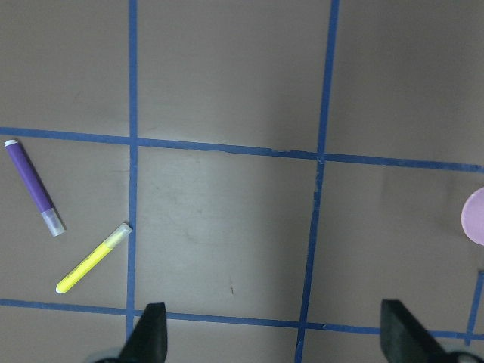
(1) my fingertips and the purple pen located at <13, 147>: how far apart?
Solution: roughly 16.6 inches
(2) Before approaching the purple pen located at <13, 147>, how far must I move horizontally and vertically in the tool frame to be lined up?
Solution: 11.9 inches left / 2.7 inches up
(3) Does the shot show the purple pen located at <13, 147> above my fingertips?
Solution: yes
